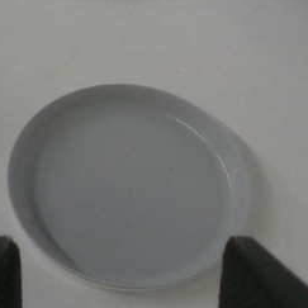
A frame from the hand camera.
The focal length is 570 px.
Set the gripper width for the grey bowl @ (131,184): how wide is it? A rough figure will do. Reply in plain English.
That'd be about 7 inches.
